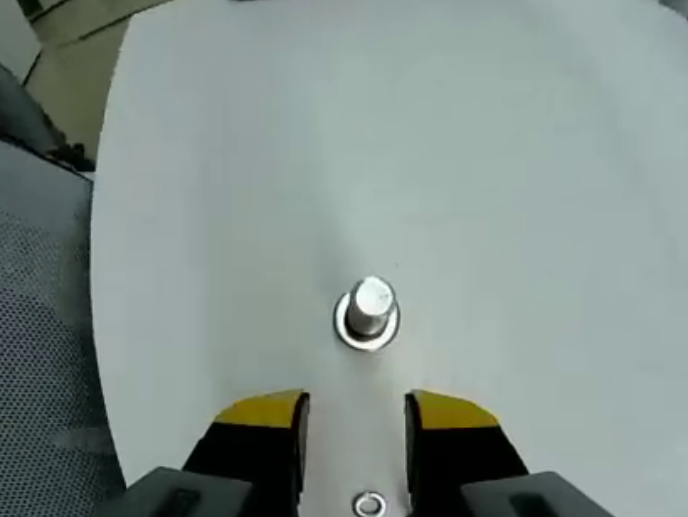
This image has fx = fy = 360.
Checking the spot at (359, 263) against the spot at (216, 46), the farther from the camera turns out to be the spot at (216, 46).
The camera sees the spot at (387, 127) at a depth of 10.2 inches.
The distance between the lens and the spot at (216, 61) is 11.3 inches.
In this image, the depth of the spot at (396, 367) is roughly 8.0 inches.
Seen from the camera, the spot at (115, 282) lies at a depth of 8.6 inches.
